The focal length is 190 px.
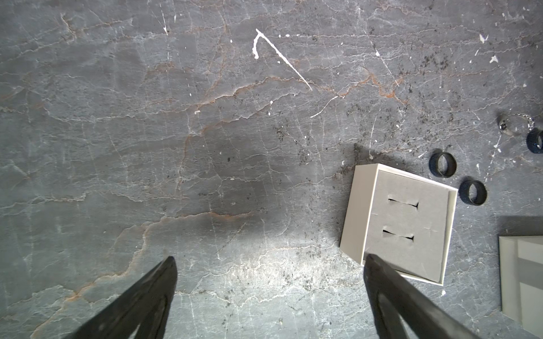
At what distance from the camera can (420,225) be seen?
0.494ft

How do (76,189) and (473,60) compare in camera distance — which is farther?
(473,60)

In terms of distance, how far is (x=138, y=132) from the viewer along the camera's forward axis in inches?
5.94

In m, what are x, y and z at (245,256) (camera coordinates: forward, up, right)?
(0.156, -0.073, -0.021)

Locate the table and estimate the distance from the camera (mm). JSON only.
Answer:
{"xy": [146, 146], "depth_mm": 151}

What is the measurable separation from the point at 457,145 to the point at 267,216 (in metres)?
0.202

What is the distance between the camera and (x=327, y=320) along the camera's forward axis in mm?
162

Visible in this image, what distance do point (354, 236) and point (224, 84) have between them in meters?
0.158

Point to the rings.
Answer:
[443, 164]

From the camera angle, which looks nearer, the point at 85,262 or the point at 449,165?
the point at 85,262

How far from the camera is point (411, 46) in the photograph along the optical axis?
191 mm

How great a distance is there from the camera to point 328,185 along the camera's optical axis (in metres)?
0.169

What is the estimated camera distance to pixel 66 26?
0.148m

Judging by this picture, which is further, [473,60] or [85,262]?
[473,60]

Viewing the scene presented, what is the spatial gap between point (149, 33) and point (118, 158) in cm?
10.0

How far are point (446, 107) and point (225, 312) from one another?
27.3 centimetres

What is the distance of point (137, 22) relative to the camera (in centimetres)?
15.6

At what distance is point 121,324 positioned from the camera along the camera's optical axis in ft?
0.206

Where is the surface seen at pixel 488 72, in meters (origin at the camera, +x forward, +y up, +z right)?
(0.203, 0.089, 0.233)
